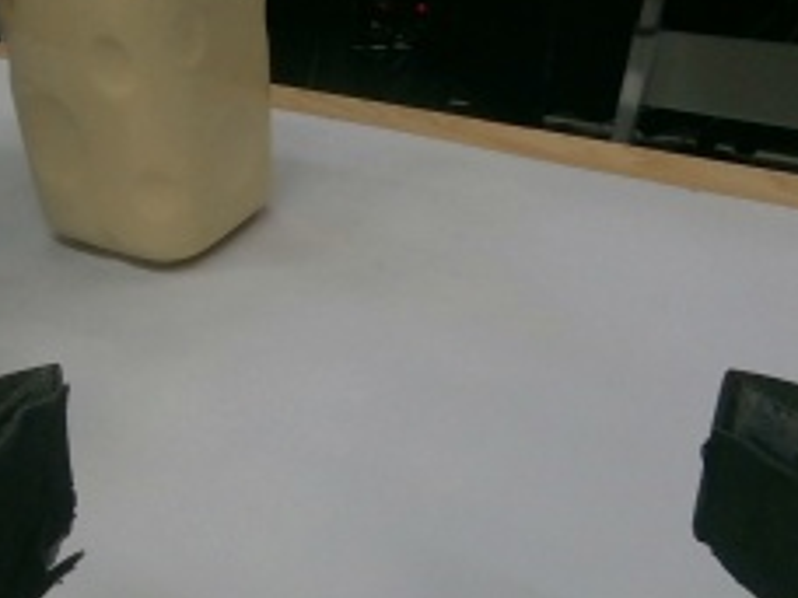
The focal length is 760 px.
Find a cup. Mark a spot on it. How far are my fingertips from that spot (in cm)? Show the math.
Where the fingertips would meet: pixel (366, 411), depth ~ 11.2 cm
Cup: pixel (141, 96), depth ~ 26.3 cm
Forward = object depth - fingertip depth = 26.3 - 11.2 = 15.1 cm
Right of the fingertips ~ -6.6 cm
Down from the fingertips ~ -10.0 cm
Total distance = sqrt(forward**2 + right**2 + down**2) = sqrt(15.1**2 + (-6.6)**2 + (-10.0)**2) = 19.3 cm
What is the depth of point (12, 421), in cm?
8.0
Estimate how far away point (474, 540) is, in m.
0.197
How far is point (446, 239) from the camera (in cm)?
32.8
